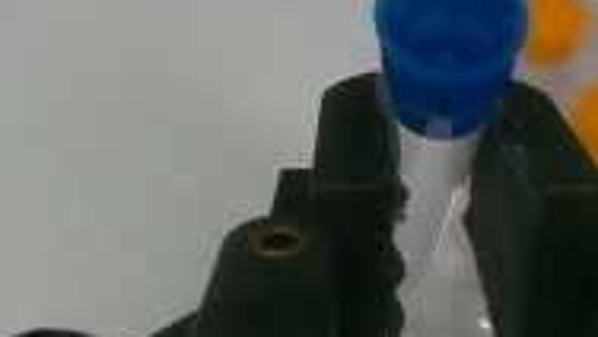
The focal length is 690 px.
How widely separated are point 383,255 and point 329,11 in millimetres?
269

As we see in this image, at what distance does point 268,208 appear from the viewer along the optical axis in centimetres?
28.0

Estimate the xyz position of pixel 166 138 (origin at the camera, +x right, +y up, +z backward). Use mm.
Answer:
(-55, 13, -298)

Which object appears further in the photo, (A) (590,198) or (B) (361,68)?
(B) (361,68)

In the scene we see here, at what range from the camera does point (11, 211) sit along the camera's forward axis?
281 millimetres

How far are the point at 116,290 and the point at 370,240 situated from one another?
20.4 cm

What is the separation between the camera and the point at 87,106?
30.7cm

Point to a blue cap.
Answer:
(450,36)

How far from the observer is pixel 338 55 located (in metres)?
0.320

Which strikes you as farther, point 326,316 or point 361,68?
point 361,68

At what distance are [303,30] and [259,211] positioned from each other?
9.7 centimetres

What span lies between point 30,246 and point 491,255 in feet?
0.735

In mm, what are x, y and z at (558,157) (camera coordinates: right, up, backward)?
(30, 1, -79)

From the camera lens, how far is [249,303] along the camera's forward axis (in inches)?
2.49

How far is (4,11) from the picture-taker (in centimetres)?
33.6

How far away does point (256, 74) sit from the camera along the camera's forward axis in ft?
1.032

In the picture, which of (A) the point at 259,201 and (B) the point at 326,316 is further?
(A) the point at 259,201

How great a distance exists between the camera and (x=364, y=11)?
0.334 meters
